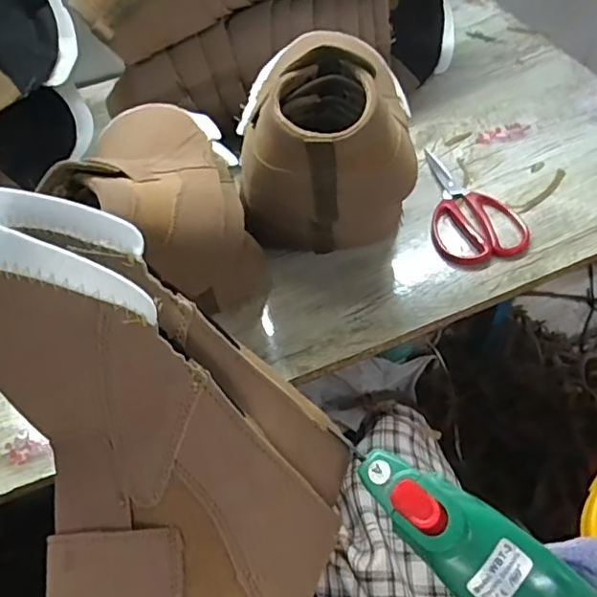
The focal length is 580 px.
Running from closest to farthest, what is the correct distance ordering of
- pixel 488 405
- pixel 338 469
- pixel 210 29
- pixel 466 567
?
pixel 466 567 < pixel 338 469 < pixel 210 29 < pixel 488 405

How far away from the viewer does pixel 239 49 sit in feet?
2.319

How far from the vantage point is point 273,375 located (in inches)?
10.44

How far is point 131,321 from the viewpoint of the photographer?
0.250 metres

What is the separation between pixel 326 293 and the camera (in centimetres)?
61.1

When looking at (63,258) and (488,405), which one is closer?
(63,258)

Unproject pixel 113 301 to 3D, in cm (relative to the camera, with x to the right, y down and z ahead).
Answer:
(-7.9, 0.1, 24.7)

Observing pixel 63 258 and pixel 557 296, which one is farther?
pixel 557 296

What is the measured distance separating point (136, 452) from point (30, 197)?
133mm

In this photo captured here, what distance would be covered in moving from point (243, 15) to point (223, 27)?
3.1 centimetres

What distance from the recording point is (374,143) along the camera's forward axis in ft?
1.471

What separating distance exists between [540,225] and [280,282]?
29.4cm

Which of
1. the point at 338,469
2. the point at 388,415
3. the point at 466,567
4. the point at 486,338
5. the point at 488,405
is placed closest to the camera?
the point at 466,567

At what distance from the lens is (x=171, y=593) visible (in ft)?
0.808

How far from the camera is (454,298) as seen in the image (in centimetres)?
59.3

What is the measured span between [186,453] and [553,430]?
86.1 centimetres

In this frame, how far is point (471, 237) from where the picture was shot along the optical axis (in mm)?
637

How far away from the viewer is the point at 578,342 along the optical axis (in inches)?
46.20

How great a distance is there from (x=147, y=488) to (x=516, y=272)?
47.2 centimetres

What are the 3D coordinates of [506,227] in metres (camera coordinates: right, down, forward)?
(0.230, -0.079, 0.639)

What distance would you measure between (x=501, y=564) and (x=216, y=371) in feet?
0.472

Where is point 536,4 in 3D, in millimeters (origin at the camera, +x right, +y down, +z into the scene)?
(671, -830, 1635)

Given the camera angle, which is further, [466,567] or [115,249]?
[115,249]
